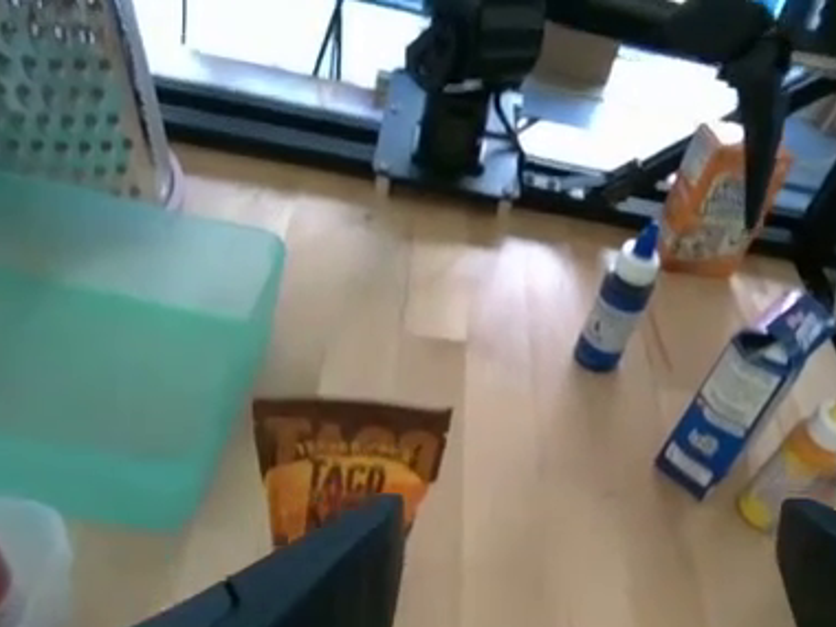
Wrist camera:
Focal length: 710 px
Query: Gripper aimed at the taco mix packet @ (348, 452), within 5cm?
Result: No
Query: how much to nudge the hand left or right for the green tray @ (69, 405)
Report lengths in centimeters. Leave out the unit. Positive means right.
Result: -26.3
Query: Find the distance between the taco mix packet @ (348, 452) and the camera. Report lengths in centimeters. Leave out the unit.
Result: 30.3
